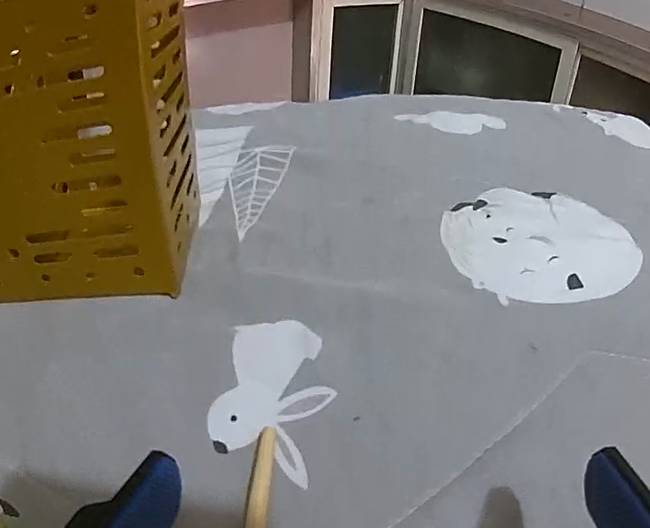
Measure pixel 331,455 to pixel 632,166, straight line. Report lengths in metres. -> 0.312 m.
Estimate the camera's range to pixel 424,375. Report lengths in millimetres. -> 165 mm.
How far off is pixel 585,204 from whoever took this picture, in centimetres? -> 26.1 cm.
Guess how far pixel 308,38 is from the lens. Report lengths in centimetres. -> 119.6 cm.
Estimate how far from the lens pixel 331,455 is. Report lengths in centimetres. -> 14.1 cm.
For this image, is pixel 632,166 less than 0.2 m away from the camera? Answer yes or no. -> No.
